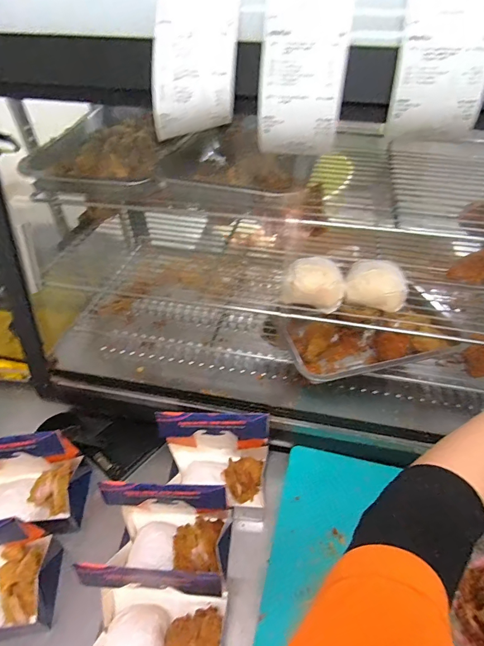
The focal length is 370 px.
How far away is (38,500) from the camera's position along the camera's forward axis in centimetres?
59.1

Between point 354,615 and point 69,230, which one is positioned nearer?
point 354,615

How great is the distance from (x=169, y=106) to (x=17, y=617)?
2.214 feet

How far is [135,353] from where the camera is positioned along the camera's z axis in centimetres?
72.3

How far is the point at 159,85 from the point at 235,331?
0.457m

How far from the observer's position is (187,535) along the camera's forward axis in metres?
0.530

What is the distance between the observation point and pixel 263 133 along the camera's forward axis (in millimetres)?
421

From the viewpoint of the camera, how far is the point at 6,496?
59.6cm

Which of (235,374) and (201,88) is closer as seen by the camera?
(201,88)

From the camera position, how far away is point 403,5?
0.355m

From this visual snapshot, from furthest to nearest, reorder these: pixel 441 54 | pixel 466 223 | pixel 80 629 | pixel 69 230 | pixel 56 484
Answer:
1. pixel 466 223
2. pixel 69 230
3. pixel 56 484
4. pixel 80 629
5. pixel 441 54

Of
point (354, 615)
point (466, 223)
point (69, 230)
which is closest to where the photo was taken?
point (354, 615)

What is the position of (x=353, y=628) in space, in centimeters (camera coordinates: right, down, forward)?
(5.9, 16.3, 18.5)

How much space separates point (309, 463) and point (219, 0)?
1.939ft

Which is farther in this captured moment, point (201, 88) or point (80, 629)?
point (80, 629)

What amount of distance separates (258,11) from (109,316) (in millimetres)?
564

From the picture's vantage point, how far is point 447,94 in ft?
1.206

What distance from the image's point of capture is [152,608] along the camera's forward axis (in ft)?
1.574

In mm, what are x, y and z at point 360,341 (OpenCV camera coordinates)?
(216, 38, 671)

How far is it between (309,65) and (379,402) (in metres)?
0.488

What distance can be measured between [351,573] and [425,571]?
0.045 metres

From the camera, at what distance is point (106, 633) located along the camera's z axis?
45.8cm

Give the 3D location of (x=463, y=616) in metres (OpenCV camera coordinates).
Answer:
(0.240, 0.319, 0.375)
